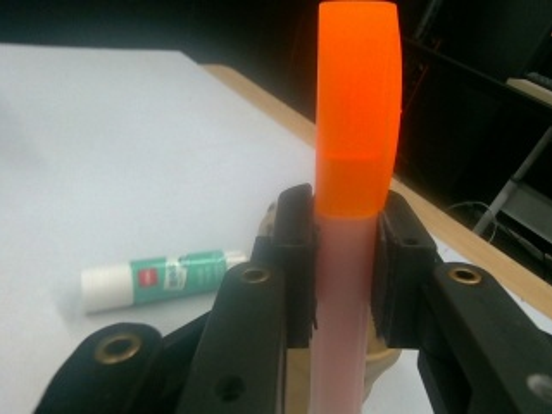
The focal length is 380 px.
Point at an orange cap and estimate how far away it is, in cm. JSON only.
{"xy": [361, 71], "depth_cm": 7.8}
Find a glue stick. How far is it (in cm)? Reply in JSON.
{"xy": [145, 280], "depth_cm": 21.3}
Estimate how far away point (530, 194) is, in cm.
147.0
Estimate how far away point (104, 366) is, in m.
0.05
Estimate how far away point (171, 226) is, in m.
0.29
